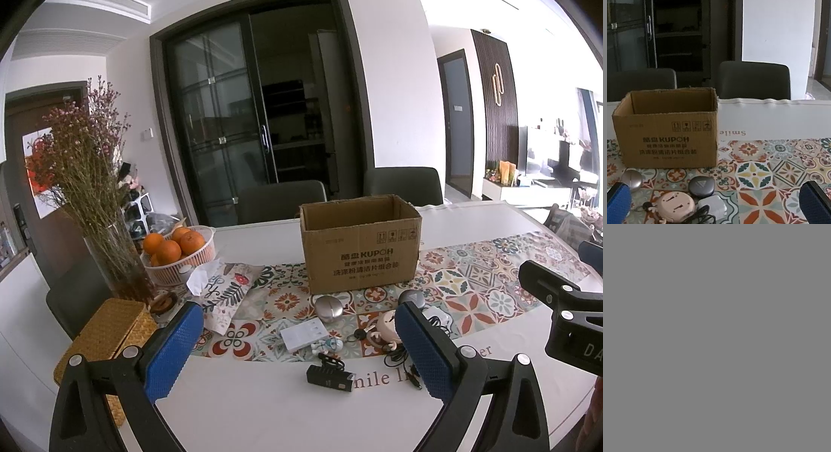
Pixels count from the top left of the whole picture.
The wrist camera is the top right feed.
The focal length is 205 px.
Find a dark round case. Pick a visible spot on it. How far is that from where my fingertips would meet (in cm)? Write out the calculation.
Where the fingertips would meet: pixel (716, 181), depth ~ 12.9 cm
Dark round case: pixel (700, 185), depth ~ 40.3 cm
Forward = object depth - fingertip depth = 40.3 - 12.9 = 27.4 cm
Right of the fingertips ~ -2.9 cm
Down from the fingertips ~ 8.8 cm
Total distance = sqrt(forward**2 + right**2 + down**2) = sqrt(27.4**2 + (-2.9)**2 + 8.8**2) = 28.9 cm
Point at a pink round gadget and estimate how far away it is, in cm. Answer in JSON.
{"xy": [676, 206], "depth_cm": 34.6}
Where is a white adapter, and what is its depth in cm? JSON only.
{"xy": [715, 205], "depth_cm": 35.6}
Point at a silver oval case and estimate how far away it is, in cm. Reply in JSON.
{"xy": [632, 179], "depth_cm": 41.1}
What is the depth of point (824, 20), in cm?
305.7
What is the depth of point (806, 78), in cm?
164.7
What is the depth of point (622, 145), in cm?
43.4
